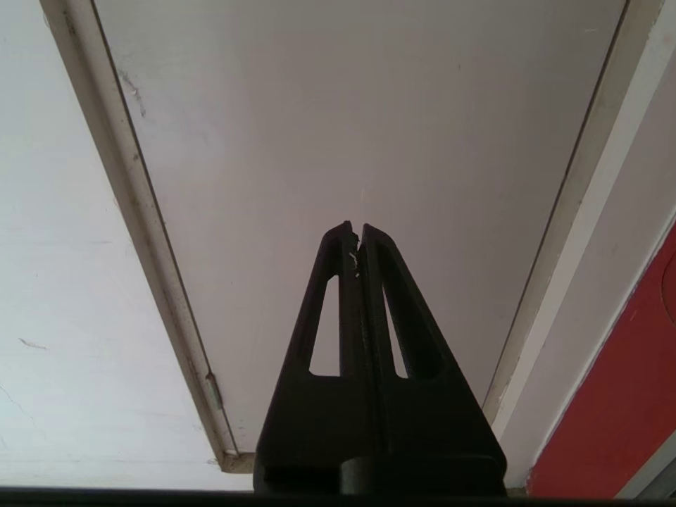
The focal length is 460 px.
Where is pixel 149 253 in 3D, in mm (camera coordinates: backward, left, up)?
(-609, 256, 0)

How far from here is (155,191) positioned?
1.818ft

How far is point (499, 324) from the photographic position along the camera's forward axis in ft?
2.379

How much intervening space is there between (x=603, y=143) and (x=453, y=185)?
0.170 m

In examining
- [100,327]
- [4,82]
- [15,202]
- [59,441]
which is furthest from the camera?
[59,441]

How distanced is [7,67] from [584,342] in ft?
2.640

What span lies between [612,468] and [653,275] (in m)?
0.296

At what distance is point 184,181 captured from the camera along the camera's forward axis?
0.547 m

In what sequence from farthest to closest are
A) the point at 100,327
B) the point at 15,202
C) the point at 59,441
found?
the point at 59,441 → the point at 100,327 → the point at 15,202

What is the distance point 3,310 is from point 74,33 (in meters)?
0.430

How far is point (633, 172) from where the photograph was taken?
518 millimetres

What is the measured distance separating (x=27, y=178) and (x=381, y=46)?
419 millimetres

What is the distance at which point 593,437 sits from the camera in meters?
0.718

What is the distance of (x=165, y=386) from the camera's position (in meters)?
0.763

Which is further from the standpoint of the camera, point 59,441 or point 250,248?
point 59,441

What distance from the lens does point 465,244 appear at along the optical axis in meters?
0.622

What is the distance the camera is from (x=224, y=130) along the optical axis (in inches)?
20.05

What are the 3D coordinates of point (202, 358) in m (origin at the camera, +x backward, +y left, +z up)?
(-0.762, 0.230, -0.178)

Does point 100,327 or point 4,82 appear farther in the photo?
point 100,327

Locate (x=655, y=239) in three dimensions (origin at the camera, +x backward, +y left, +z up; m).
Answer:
(-0.573, -0.386, 0.017)

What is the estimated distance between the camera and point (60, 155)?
1.604 feet

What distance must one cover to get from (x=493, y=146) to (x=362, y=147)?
0.491 feet

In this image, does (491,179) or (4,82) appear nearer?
(4,82)
